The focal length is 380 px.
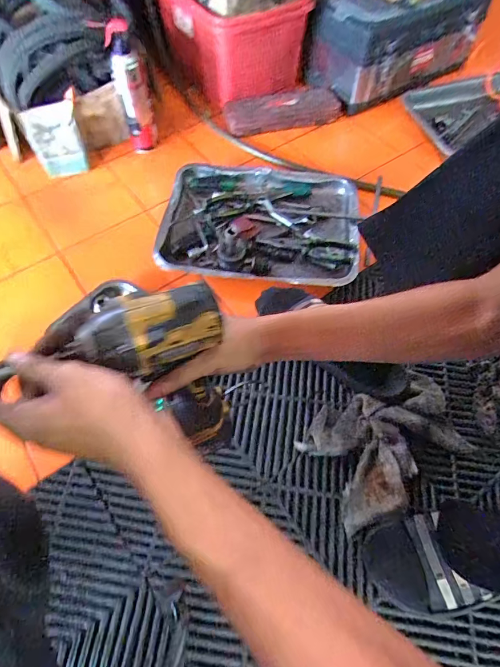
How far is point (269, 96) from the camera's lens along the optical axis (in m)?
1.00

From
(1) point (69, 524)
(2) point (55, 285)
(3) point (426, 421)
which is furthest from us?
(2) point (55, 285)

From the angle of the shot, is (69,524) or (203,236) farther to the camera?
(203,236)

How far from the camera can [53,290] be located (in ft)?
2.52

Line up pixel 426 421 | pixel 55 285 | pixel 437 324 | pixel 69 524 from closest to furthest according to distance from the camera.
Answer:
pixel 437 324
pixel 69 524
pixel 426 421
pixel 55 285

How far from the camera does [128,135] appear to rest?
36.73 inches

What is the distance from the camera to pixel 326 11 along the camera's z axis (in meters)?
0.89

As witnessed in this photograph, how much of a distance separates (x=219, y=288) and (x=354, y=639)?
1.980 ft

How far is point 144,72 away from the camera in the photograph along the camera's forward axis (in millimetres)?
826

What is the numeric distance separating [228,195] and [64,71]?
1.515ft

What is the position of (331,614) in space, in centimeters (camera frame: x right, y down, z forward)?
(4.3, 15.0, 20.5)

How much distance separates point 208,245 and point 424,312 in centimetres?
49.5

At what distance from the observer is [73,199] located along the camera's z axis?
88.6 centimetres

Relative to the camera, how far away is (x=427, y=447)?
0.60 metres

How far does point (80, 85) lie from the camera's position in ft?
2.94

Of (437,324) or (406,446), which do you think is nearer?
(437,324)

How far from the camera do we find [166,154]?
38.63 inches

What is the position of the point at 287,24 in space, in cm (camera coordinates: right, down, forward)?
(8.9, -73.6, 91.4)

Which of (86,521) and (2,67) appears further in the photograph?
(2,67)

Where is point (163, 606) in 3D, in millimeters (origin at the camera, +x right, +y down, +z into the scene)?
(-112, 352, 496)

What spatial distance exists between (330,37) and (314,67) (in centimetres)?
7.9

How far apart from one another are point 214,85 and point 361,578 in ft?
3.50

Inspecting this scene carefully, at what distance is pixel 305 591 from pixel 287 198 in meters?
0.76
